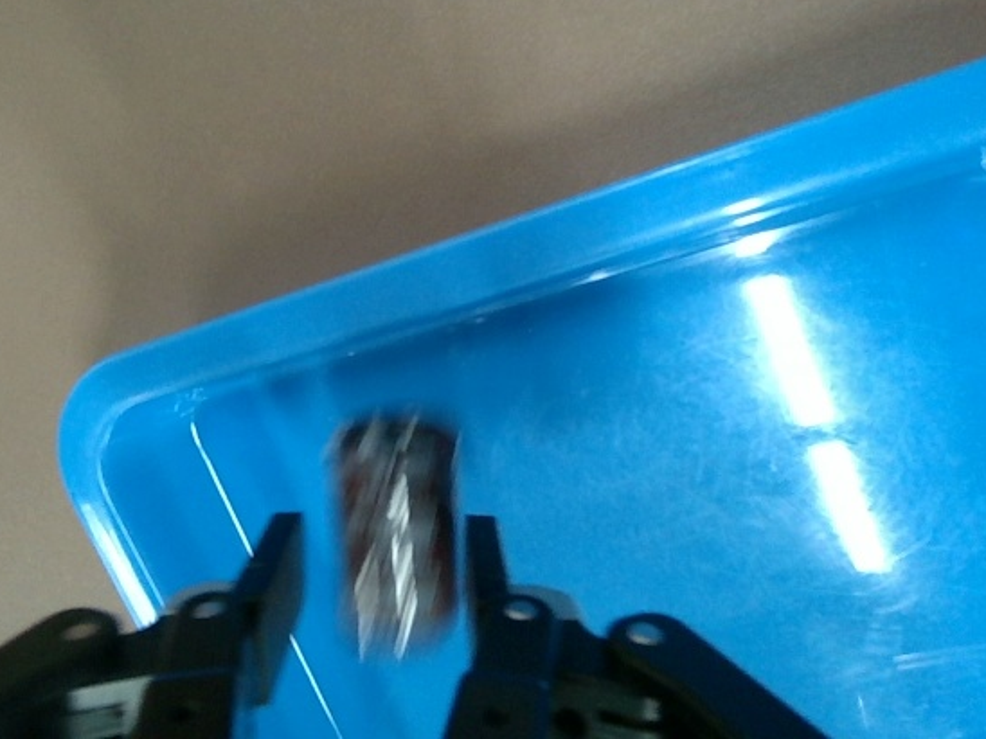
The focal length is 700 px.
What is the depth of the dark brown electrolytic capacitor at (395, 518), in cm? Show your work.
Actual size: about 5.0 cm
Endpoints: (395, 418), (395, 655)
Apparent size = 655 - 418 = 237 px
Depth = focal length * actual size / apparent size = 700 * 5.0 / 237 = 14.8 cm
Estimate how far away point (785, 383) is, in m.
0.17
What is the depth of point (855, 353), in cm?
15.9
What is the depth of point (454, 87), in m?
0.16
